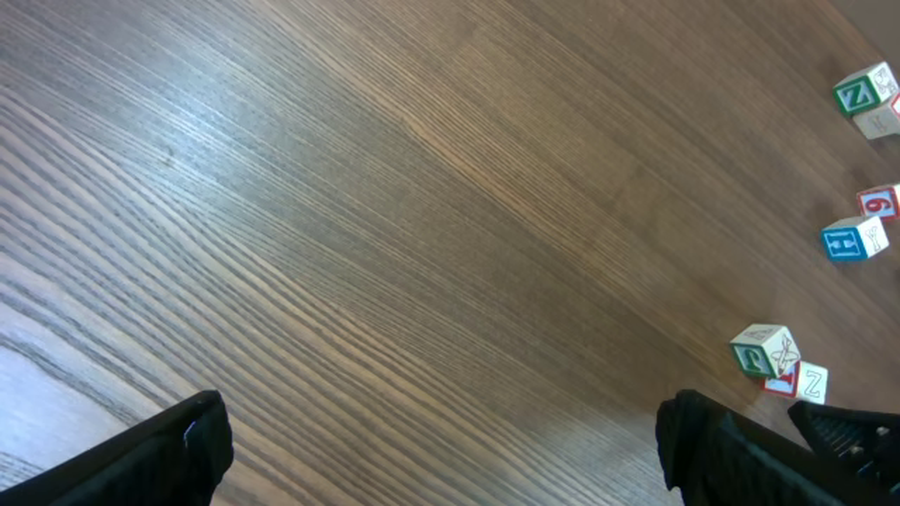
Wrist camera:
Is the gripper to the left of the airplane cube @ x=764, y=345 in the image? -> yes
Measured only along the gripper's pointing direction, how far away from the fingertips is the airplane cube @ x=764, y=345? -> about 20.8 cm
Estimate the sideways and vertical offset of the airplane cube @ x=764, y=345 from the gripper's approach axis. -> 23.8 cm to the right; 14.1 cm down
